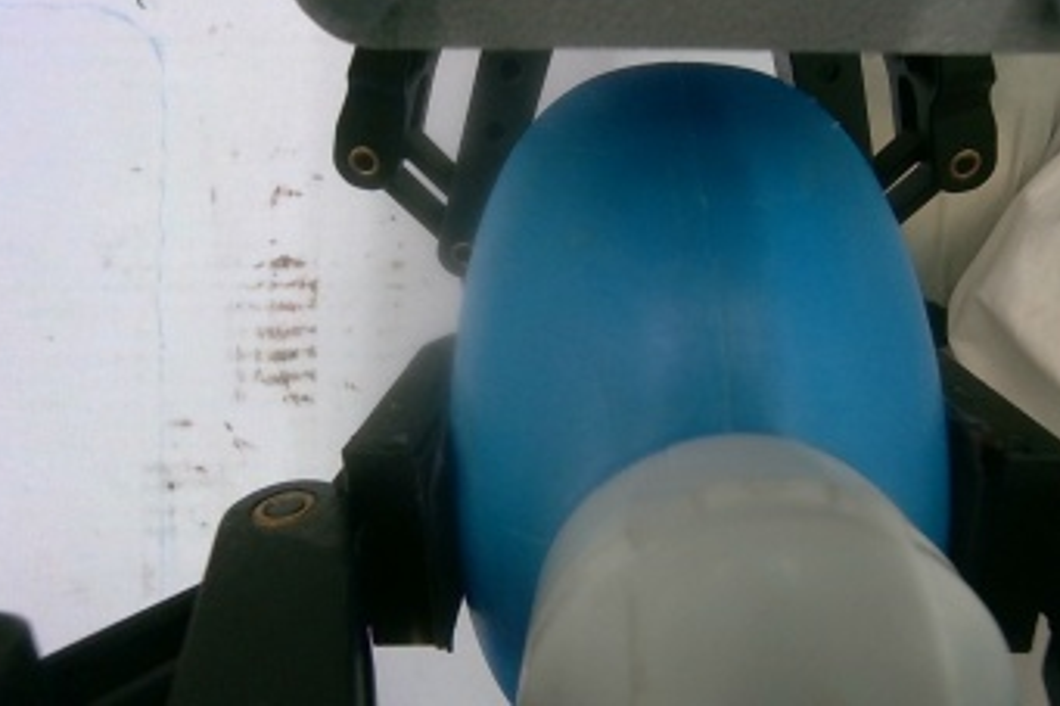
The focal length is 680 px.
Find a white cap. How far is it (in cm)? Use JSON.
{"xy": [747, 589], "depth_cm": 5.0}
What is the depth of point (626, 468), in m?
0.065
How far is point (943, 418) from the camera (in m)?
0.079
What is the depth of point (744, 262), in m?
0.069
